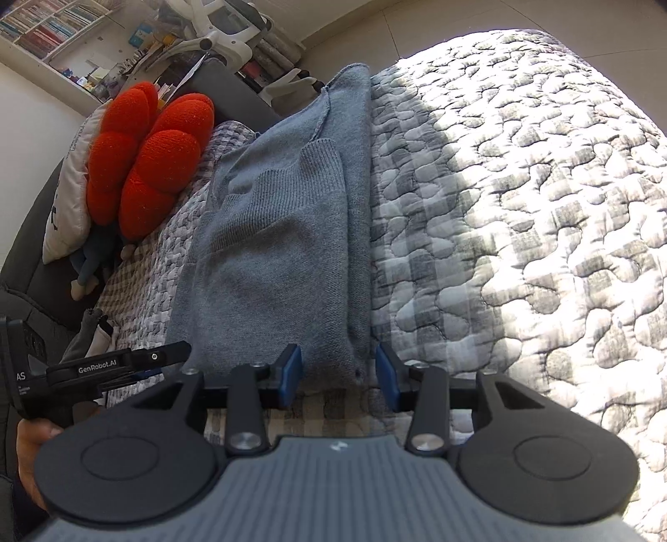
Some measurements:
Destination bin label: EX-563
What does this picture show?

It shows a gripper in front of a folded grey knit garment on a quilted cover in a room.

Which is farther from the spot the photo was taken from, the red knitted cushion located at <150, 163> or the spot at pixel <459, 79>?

the red knitted cushion located at <150, 163>

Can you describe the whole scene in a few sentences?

A folded grey knitted garment lies on a quilted, checked cover, with sunlight falling across the right side. Bright red-orange cushions and a white pillow rest against a dark backrest on the left, and a white chair and shelves are visible behind. Black gripper jaws with blue tips reach in from the bottom, and a hand is at the left edge.

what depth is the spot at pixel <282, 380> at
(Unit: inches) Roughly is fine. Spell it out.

four inches

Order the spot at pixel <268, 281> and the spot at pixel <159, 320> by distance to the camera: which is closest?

the spot at pixel <268, 281>

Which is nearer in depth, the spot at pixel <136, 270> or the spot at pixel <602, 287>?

the spot at pixel <602, 287>

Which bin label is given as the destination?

EX-563

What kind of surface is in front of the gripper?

It is a quilted cover with a pale grey and white checked pattern.

